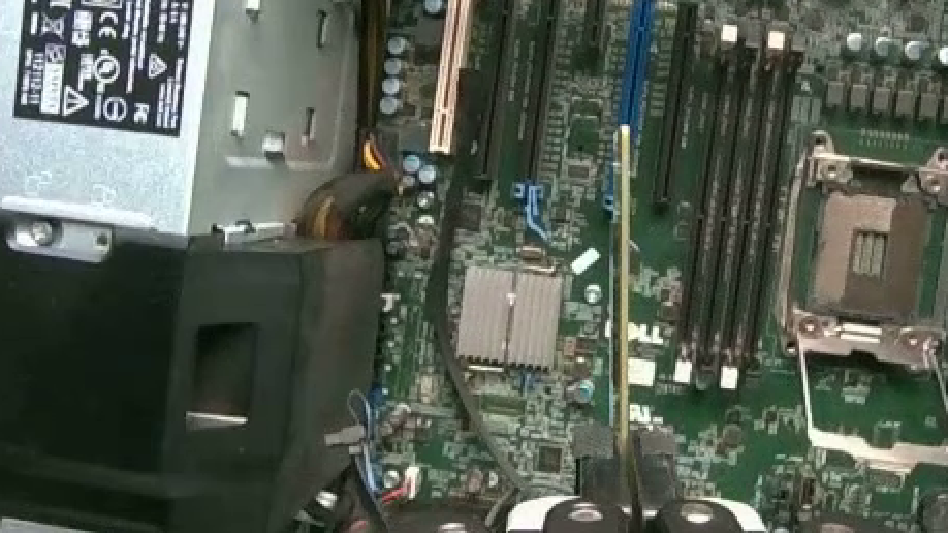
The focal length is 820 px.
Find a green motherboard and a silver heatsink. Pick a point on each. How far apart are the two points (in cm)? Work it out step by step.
Green motherboard: pixel (746, 315), depth ~ 36.9 cm
Silver heatsink: pixel (511, 317), depth ~ 37.0 cm
Offset across the image ~ 10.7 cm
Depth offset = 37.0 - 36.9 = 0.1 cm
Distance = sqrt(offset across the image**2 + depth offset**2) = sqrt(10.7**2 + 0.1**2) = 10.7 cm
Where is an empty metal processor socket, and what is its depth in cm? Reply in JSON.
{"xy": [874, 257], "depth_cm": 36.7}
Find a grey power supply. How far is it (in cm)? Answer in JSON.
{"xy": [116, 5], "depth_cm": 23.2}
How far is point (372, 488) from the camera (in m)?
0.284
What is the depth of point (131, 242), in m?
0.232
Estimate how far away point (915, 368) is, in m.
0.362
